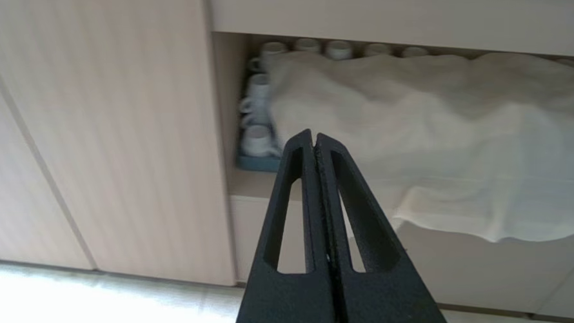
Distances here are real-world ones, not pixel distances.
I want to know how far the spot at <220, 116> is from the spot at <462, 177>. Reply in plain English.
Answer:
About 0.516 meters.
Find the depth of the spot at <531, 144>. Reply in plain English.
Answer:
Estimated at 0.850 meters.
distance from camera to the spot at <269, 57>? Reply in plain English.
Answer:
About 0.955 meters.
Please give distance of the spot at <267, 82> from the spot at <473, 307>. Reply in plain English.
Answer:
They're about 0.829 meters apart.
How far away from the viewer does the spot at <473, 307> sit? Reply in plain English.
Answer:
1.158 meters from the camera.
